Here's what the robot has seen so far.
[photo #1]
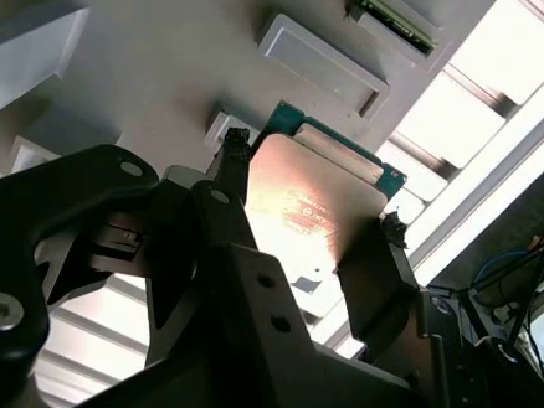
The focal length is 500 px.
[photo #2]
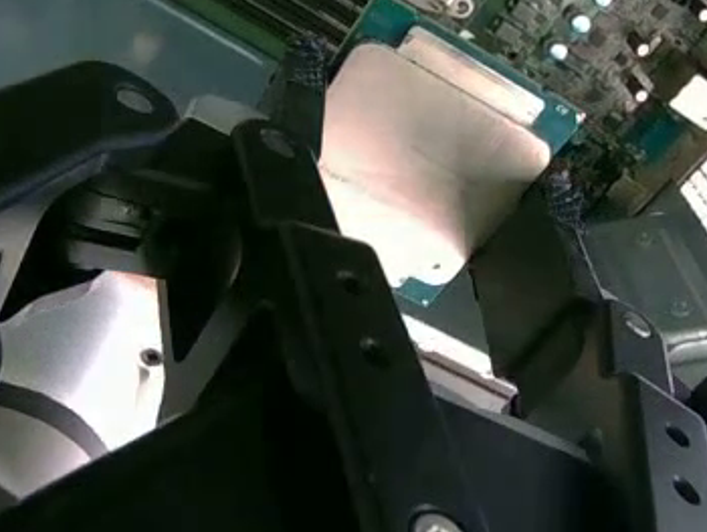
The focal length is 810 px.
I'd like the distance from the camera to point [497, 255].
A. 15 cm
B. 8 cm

A.

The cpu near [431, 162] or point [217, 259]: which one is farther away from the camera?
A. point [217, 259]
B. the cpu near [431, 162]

B.

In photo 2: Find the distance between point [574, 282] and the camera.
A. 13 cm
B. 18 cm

A.

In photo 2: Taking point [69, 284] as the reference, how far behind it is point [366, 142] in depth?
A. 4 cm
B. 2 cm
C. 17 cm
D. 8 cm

A.

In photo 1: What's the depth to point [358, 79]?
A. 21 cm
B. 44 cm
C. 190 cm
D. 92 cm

A.

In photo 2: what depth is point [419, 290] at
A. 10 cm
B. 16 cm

B.

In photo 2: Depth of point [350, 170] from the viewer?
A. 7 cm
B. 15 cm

B.

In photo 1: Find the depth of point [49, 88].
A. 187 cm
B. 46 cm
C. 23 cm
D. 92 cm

C.

